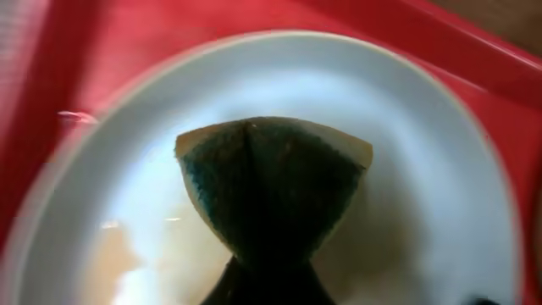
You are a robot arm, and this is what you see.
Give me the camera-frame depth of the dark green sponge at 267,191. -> 2.6 inches
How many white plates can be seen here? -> One
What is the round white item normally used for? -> Serving food
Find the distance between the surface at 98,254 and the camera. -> 3.9 inches
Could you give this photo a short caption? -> Gripped dark green piece above a white plate
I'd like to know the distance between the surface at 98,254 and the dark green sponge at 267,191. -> 3.0 inches
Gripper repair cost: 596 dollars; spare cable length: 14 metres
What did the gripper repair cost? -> 596 dollars
